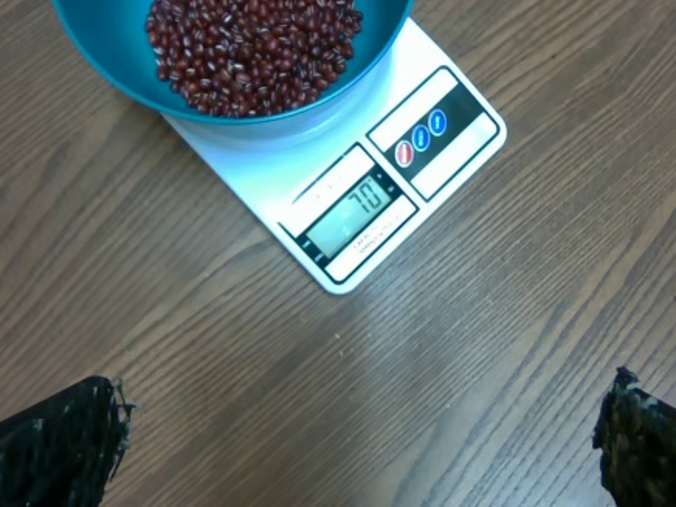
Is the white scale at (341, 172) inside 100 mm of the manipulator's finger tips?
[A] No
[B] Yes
A
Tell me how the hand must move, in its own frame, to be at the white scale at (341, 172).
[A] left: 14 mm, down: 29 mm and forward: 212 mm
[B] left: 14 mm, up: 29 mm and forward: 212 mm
A
